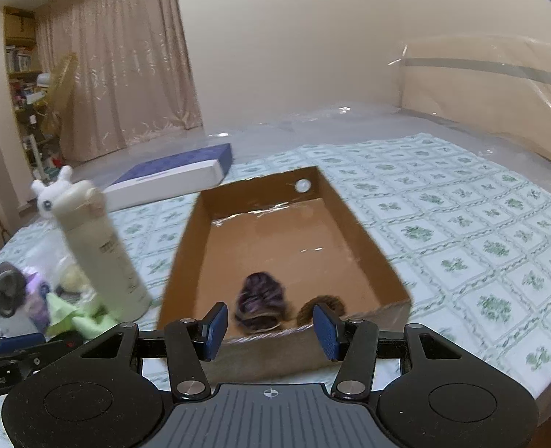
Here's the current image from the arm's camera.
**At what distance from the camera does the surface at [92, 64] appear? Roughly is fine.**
The depth is 158cm.

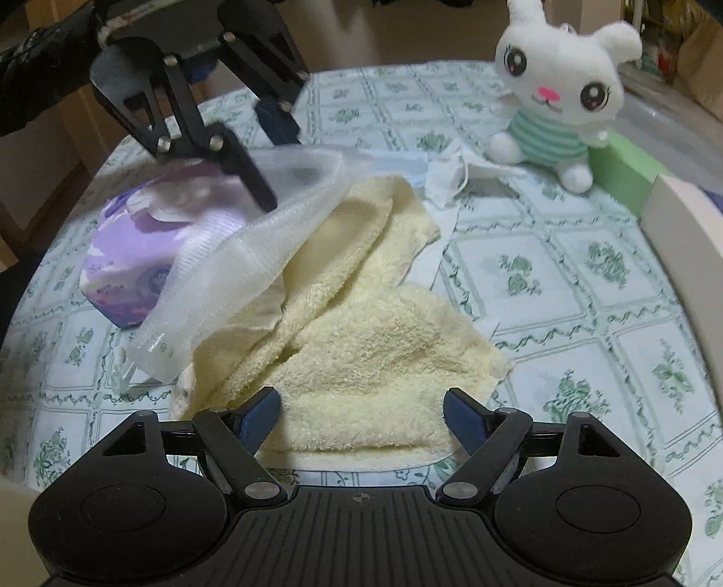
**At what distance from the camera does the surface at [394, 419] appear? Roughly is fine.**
The depth is 14cm.

